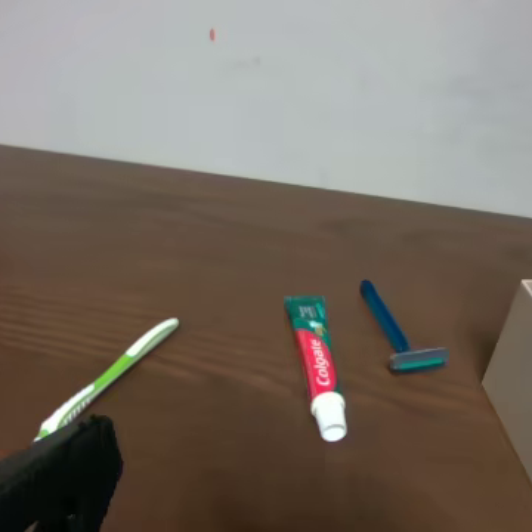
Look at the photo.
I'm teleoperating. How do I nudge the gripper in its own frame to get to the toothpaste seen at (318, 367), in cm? Left by 1cm / down by 13cm / forward by 19cm.
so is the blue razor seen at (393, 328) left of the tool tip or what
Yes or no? No.
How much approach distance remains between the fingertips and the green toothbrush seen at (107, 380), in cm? 17cm.
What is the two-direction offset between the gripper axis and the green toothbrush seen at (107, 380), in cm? Left by 15cm / down by 13cm.
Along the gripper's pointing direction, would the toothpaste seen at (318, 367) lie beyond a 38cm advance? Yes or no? No.
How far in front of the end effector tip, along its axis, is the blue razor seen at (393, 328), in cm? 25cm.
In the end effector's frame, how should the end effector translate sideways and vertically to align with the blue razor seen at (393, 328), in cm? Right by 5cm / down by 14cm.
